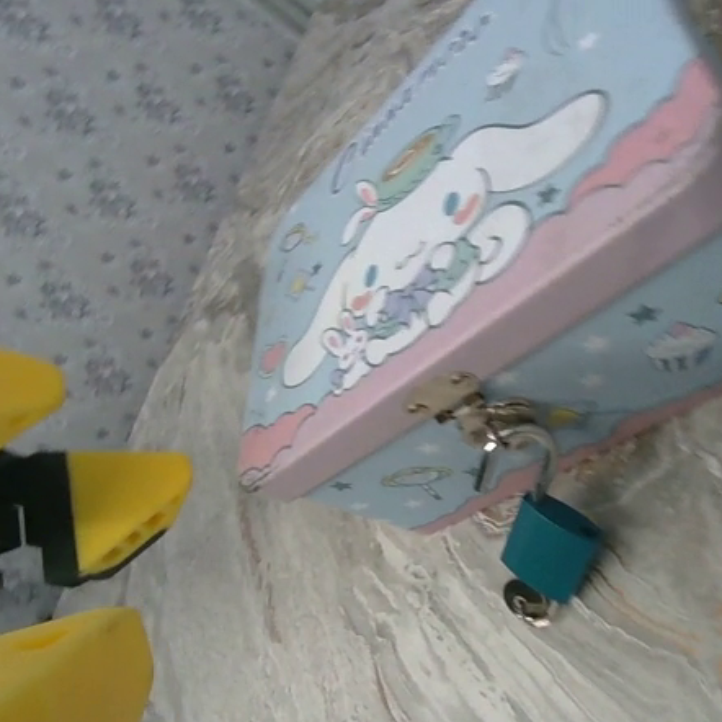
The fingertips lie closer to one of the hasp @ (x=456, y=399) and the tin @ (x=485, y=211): the hasp.
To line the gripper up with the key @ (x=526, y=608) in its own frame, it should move 2.1 centimeters right and 7.0 centimeters down.
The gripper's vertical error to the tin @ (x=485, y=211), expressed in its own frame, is 4.5 centimeters up.
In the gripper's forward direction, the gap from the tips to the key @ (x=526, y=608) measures 7.7 centimeters.
